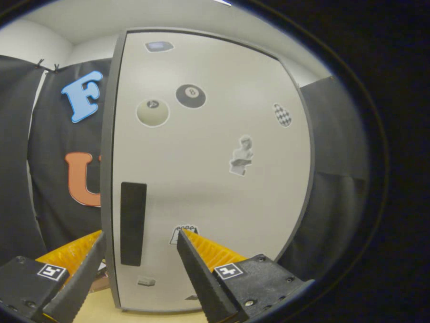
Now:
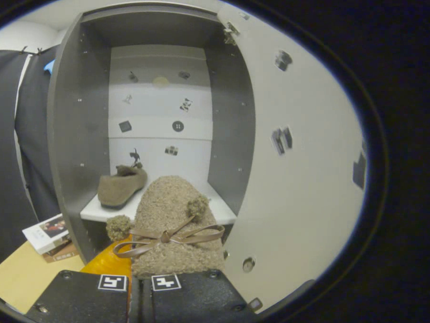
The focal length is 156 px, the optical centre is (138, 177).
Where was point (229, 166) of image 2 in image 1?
hidden
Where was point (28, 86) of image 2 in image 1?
[43, 110]
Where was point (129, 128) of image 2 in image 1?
hidden
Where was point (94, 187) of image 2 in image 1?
hidden
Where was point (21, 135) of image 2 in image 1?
[33, 165]
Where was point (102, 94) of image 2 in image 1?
hidden
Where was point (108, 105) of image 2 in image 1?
hidden
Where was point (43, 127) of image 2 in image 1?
[59, 160]
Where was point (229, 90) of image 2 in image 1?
hidden
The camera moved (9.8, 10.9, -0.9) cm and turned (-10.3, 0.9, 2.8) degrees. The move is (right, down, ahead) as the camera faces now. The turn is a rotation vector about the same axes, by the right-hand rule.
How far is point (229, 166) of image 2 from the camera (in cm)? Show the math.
Match in image 1: hidden, so can't triangulate
Depth ≈ 34.5 cm
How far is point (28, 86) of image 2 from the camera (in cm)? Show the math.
Match in image 1: (43, 110)
Lens distortion: too large to triangulate
Depth ≈ 64.2 cm
